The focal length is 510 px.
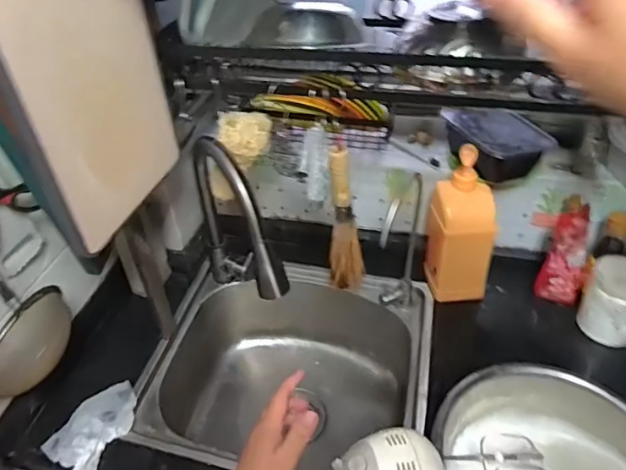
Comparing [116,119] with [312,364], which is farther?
[312,364]

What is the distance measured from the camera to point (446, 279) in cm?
90.5

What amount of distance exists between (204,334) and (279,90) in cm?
51.5

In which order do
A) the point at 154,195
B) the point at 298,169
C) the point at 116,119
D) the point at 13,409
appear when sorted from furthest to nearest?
the point at 154,195
the point at 13,409
the point at 298,169
the point at 116,119

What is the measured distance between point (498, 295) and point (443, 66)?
1.762 ft

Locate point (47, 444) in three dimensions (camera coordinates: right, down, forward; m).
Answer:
(-0.401, 0.313, 0.765)

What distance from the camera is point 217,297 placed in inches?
38.83

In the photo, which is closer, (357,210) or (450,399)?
(450,399)

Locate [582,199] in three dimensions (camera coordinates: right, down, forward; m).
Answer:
(0.439, -0.061, 0.865)

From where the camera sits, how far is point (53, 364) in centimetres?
74.7

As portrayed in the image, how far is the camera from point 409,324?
0.931 metres

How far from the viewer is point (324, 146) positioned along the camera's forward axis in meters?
0.683

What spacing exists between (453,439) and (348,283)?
25.2 cm

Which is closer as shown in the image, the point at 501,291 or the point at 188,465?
the point at 188,465

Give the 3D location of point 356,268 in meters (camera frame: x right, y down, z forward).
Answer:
(0.066, 0.050, 0.808)

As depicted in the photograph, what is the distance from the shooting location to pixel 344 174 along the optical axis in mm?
714

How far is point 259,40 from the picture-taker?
2.224 ft

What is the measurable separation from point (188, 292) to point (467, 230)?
1.764 ft

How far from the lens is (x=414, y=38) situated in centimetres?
65.7

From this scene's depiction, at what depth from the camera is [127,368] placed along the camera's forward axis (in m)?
0.937

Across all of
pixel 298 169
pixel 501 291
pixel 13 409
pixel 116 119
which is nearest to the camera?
pixel 116 119

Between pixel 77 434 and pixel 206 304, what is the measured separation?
0.993 feet

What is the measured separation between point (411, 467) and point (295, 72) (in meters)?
0.519
